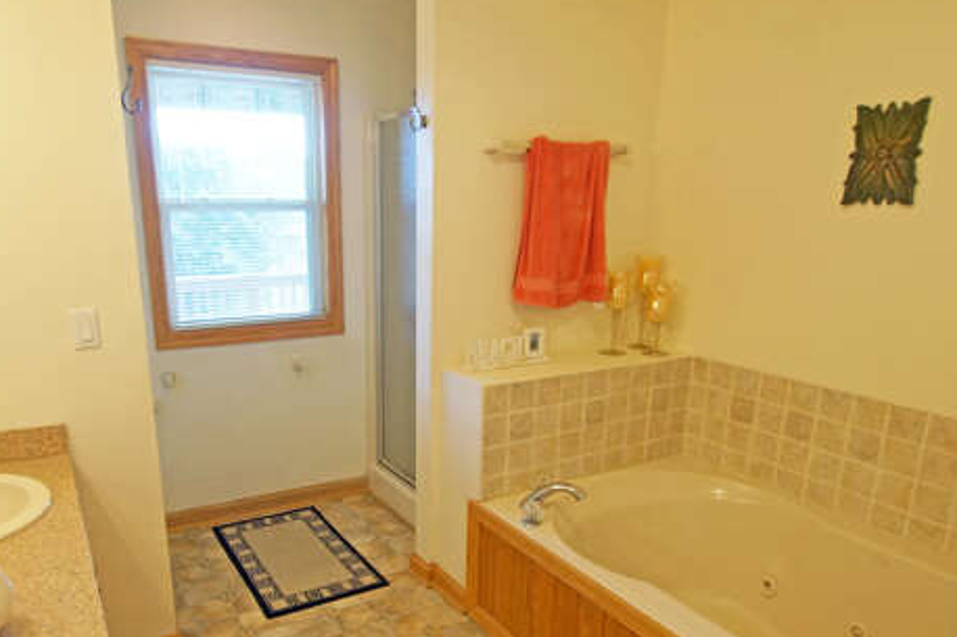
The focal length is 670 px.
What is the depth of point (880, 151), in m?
2.137
